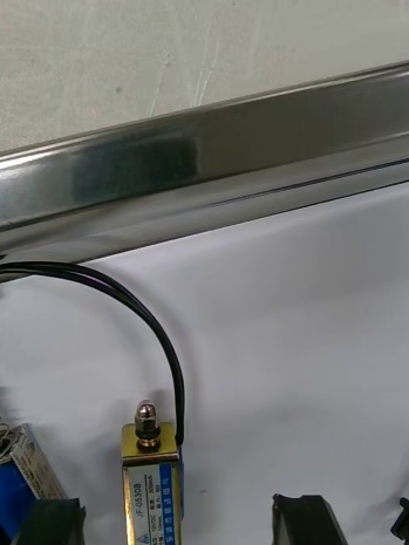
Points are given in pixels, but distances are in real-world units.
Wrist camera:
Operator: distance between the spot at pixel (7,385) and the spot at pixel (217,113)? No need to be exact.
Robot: Approx. 79 mm
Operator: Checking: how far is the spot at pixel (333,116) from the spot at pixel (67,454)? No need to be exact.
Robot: Approx. 98 mm
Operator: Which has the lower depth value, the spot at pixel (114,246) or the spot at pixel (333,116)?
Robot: The spot at pixel (333,116)
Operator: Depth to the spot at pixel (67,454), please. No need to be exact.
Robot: Approx. 114 mm
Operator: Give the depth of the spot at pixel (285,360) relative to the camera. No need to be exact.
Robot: Approx. 119 mm
